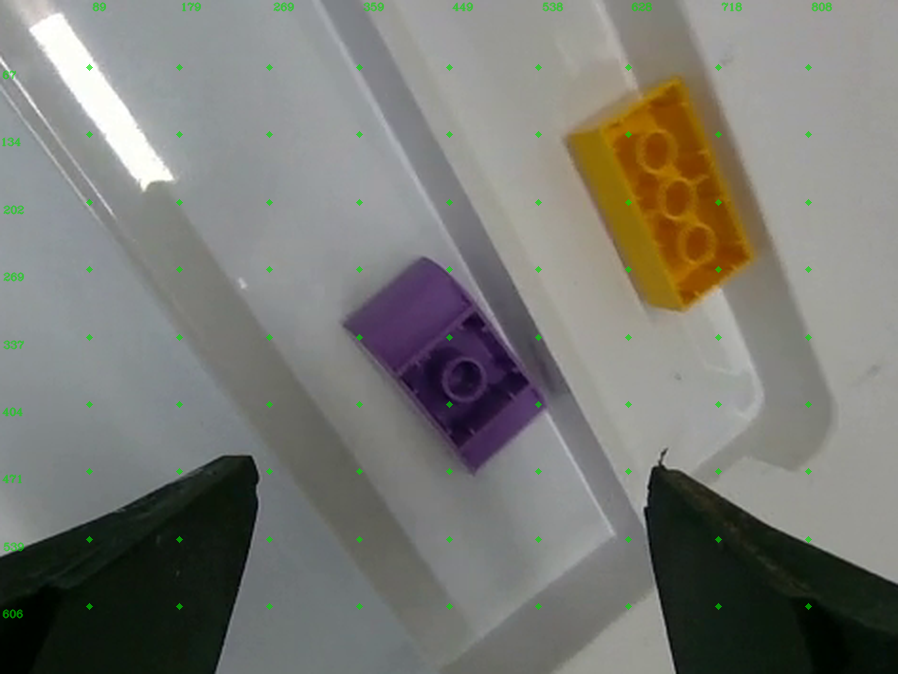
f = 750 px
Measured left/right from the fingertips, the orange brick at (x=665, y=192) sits 65 millimeters to the right.
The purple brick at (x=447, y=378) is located 67 millimeters from the end effector's fingertips.
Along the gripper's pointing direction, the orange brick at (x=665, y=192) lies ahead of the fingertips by 118 millimeters.
